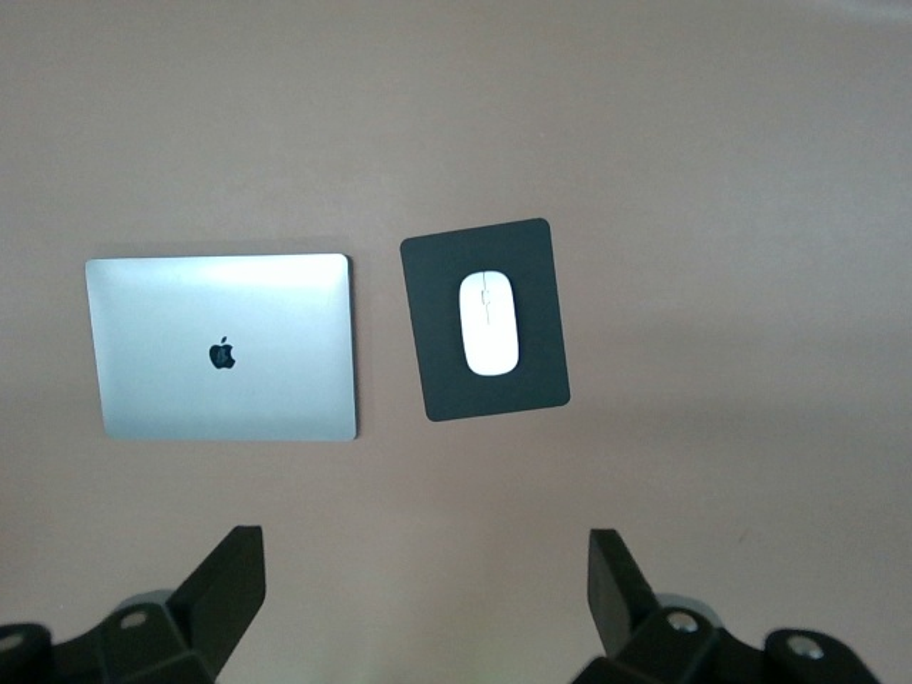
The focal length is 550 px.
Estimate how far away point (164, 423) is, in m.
0.65
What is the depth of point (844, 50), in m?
0.56
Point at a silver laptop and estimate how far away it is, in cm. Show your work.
Location: (220, 348)
Endpoints: (96, 352), (351, 346)
Span in pixels = sqrt((351 - 96)^2 + (352 - 346)^2) = 255 px
Actual span ≈ 30.3 cm
Depth = focal length * actual span / span in pixels = 550 * 30.3 / 255 = 65.4 cm
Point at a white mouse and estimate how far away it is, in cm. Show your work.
Location: (486, 292)
Endpoints: (482, 273), (494, 375)
Span in pixels = sqrt((494 - 482)^2 + (375 - 273)^2) = 103 px
Actual span ≈ 11.1 cm
Depth = focal length * actual span / span in pixels = 550 * 11.1 / 103 = 59.3 cm
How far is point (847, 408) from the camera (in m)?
0.61
